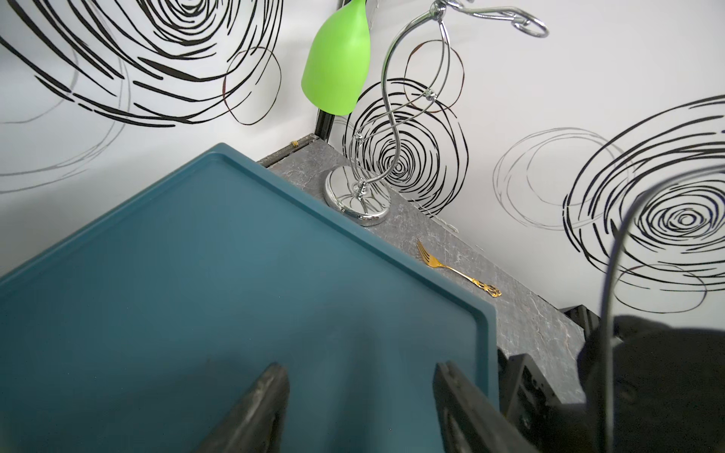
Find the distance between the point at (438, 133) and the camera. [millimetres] That's 545 mm.
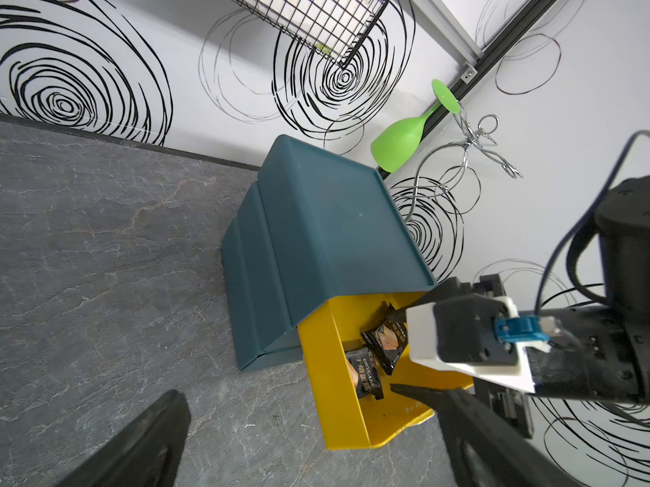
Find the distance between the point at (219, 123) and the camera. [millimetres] That's 553 mm.
